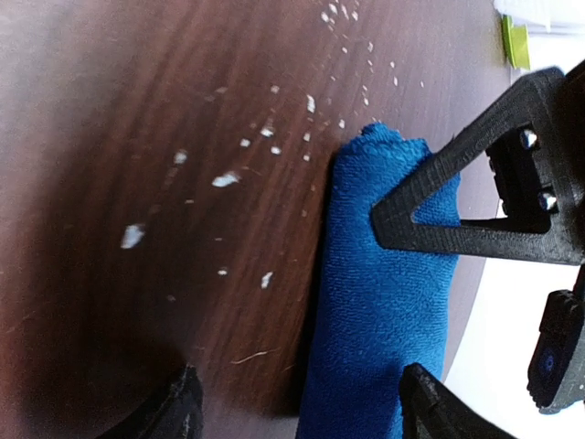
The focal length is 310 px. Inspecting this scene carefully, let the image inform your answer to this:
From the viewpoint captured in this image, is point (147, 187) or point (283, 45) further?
point (283, 45)

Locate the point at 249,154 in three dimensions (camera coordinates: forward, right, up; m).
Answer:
(0.097, -0.015, 0.020)

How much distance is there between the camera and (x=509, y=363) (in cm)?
45.3

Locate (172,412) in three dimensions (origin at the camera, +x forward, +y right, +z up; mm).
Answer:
(66, -33, -51)

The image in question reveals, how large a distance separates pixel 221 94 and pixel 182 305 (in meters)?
0.06

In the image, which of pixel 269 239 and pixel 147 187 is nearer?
pixel 147 187

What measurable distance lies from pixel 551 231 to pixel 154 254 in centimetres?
12.3

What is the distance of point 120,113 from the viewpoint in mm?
65

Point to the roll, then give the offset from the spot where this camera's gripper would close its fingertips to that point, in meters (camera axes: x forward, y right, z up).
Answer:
(383, 303), offset (0.013, 0.029, 0.024)

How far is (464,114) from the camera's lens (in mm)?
274

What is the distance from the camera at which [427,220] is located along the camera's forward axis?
0.347 ft

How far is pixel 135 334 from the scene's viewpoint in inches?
3.04

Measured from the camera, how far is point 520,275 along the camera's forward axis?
493mm

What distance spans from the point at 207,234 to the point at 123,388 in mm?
56

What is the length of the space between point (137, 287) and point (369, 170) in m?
0.09

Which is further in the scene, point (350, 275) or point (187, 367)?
point (350, 275)

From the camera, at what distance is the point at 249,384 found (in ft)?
0.38

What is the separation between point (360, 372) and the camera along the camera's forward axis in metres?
0.10
